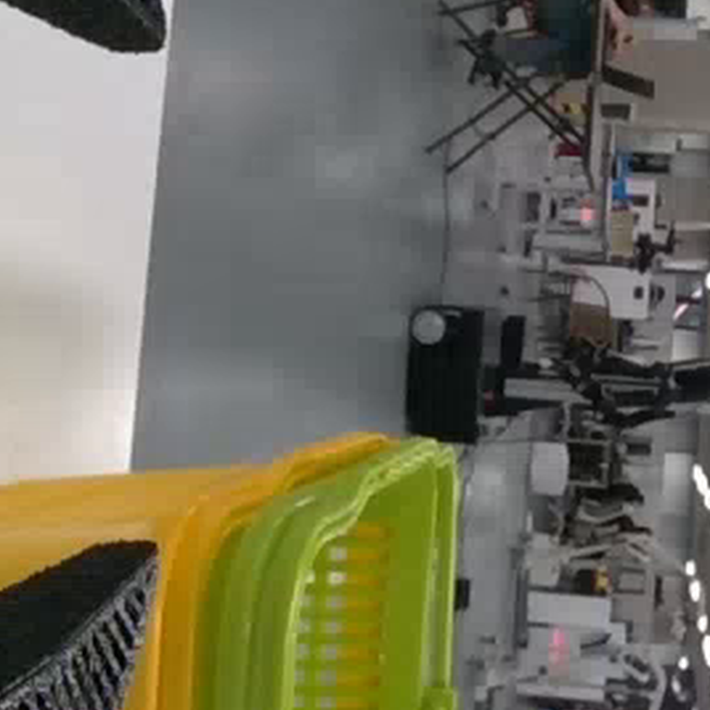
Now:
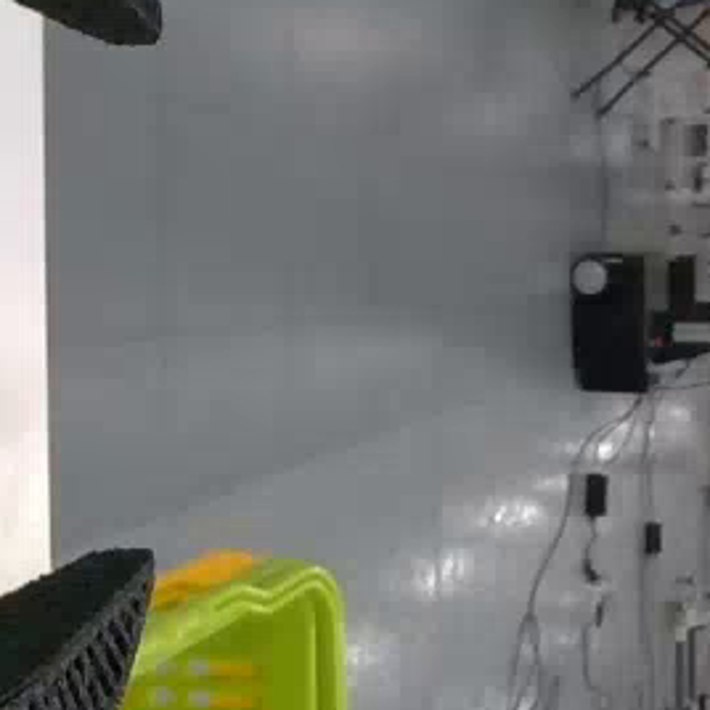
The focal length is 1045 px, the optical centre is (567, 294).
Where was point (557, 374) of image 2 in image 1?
[391, 421]
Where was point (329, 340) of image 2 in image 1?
[190, 362]
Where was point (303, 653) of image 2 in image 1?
[428, 524]
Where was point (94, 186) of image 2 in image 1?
out of view
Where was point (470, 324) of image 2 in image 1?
[316, 362]
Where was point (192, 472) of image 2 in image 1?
hidden
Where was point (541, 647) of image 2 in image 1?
hidden
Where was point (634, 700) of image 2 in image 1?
out of view
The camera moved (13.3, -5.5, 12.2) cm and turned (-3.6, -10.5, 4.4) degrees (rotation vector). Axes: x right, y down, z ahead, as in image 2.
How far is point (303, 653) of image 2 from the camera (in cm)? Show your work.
Match in image 1: (428, 524)
Lens distortion: small
With the camera's turn undone = (428, 524) rotated by (3.6, 10.5, -4.4) degrees = (636, 457)
Shift in x = 636 - 303 = 333 px
Pixels from centre = 636 - 567 = 69 px
Depth = (focal length * move right - pixels from centre * move ahead) / shift = (1045 * 13.3 - 69 * 12.2) / 333 = (13898.5 - 841.8) / 333 = 13056.7 / 333 = 39.2 cm
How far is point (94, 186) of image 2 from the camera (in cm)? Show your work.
Match in image 1: out of view, so can't triangulate
Depth by eye ≈ 159.9 cm
